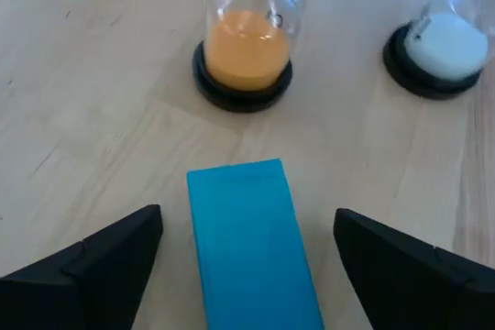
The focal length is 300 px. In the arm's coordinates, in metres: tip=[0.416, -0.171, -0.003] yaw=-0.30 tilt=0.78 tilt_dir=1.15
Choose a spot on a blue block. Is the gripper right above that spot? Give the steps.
Blue block: pixel (257, 285)
Where the gripper would land: (245, 219)
Gap right in the image ≈ -0.001 m
Gap up in the image ≈ -0.023 m
Image right, in the arm's axes = (cos(yaw), sin(yaw)) = (cos(-0.30), sin(-0.30)) = (0.955, -0.296)
Image up, in the arm's axes = (-sin(yaw), cos(yaw)) = (0.296, 0.955)
Move = gap right · image right + gap up · image up = -0.001 · (0.955, -0.296) + (-0.023) · (0.296, 0.955) = (-0.008, -0.022) m
New position = tip + move = (0.416, -0.171) + (-0.008, -0.022) = (0.408, -0.193) m
Distance to move = √((-0.008)² + (-0.022)²) = 0.023 m
Lined up (within 0.02 m)? 0.023 ≥ 0.02, so no
